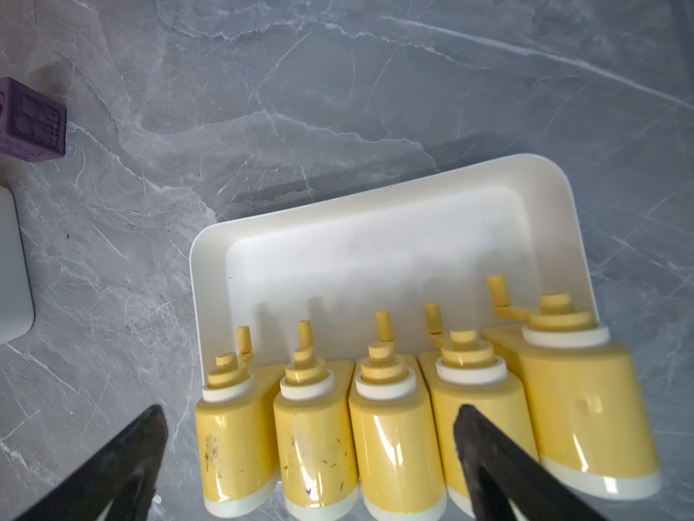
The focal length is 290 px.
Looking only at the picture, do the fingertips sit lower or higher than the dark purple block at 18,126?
Lower

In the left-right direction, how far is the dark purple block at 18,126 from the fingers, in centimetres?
left: 30.3

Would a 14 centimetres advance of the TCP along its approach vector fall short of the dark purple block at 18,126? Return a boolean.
True

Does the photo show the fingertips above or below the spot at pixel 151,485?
Above

